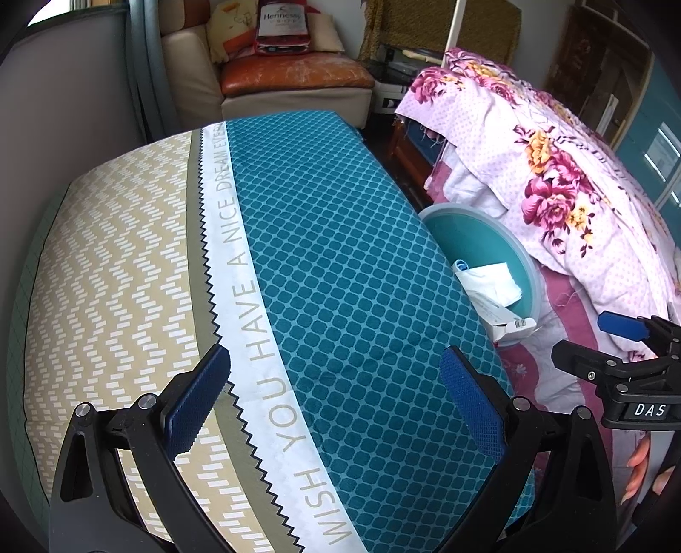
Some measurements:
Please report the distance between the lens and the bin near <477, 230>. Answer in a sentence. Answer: The bin near <477, 230> has a depth from the camera of 39.8cm.
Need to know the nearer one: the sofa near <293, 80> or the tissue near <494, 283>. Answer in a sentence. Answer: For the sofa near <293, 80> versus the tissue near <494, 283>, closer to the camera is the tissue.
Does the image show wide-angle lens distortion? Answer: Yes, with dark, curved corners.
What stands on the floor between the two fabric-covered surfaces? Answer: A teal bin.
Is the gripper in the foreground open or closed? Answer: It is open.
